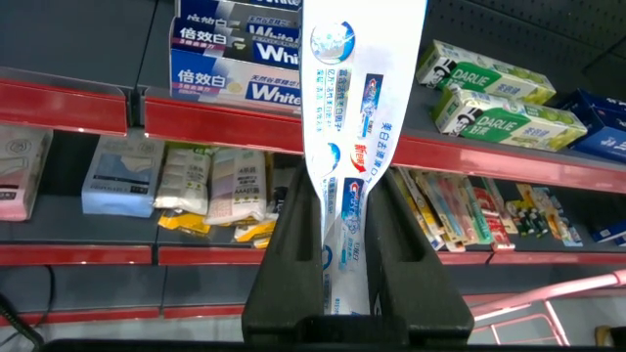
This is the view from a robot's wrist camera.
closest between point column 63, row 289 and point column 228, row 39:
Point column 228, row 39.
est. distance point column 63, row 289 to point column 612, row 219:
181 cm.
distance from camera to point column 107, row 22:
33 cm.
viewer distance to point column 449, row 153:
42 cm.
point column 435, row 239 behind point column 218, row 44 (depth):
57 cm.
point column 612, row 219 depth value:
117 cm.
